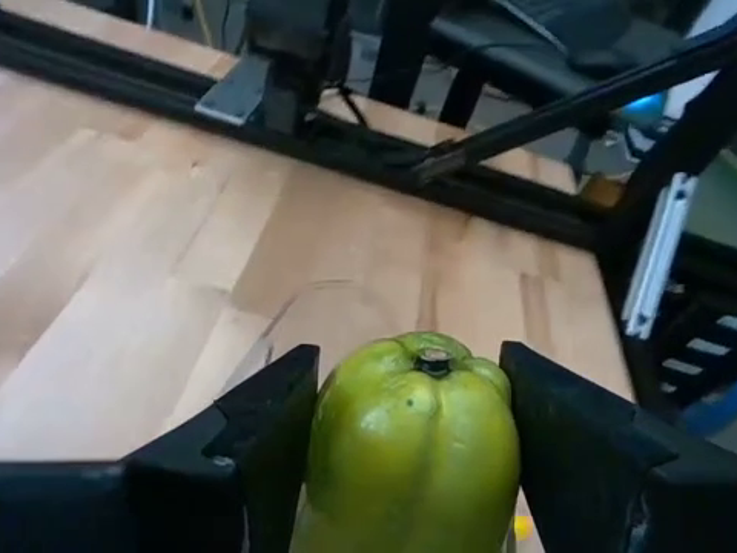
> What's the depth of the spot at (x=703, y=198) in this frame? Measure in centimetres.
69.0 cm
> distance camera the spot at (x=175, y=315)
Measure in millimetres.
335 mm
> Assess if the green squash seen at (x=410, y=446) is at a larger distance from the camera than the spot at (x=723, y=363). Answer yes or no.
no
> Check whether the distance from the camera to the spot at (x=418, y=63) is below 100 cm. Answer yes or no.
yes
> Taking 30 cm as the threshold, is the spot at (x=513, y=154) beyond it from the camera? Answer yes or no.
yes
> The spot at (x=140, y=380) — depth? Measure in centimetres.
29.7 cm
